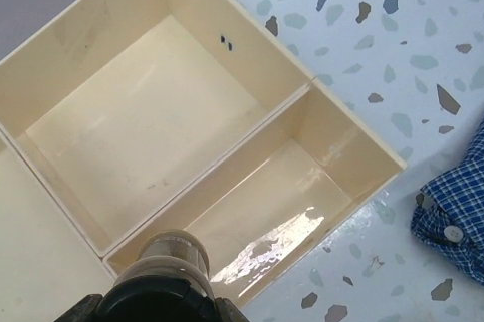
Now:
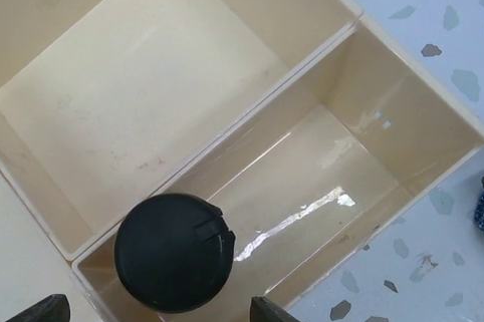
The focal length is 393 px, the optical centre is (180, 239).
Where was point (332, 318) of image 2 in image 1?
[303, 306]
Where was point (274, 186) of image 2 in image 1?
[256, 202]
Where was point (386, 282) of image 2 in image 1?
[344, 277]
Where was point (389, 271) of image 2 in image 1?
[346, 268]
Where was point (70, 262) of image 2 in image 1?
[102, 258]
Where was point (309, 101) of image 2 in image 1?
[281, 137]
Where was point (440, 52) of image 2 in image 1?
[382, 100]
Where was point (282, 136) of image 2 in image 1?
[262, 163]
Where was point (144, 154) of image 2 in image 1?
[152, 177]
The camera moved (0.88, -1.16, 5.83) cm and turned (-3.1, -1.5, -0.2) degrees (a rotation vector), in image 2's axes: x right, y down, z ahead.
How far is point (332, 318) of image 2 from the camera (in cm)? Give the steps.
Match in image 1: (303, 306)
Lens distortion: small
Without the rotation = (303, 306) rotated by (3.1, 1.5, 0.2) degrees = (313, 285)
Disparity in y = 285 - 318 = -33 px
Pixels from centre = 285 - 239 = 46 px
Depth = (focal length * move down - pixels from centre * move ahead) / disparity = (393 * (-1.16) - 46 * 5.83) / (-33) = (-455.88 - 268.18) / (-33) = -724.06 / (-33) = 21.9 cm
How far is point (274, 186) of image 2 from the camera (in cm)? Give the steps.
Match in image 1: (256, 202)
Lens distortion: small
Without the rotation = (256, 202) rotated by (3.1, 1.5, 0.2) degrees = (267, 180)
Disparity in x = 267 - 274 = -7 px, too small to triangulate
Estimated depth: about 23.4 cm
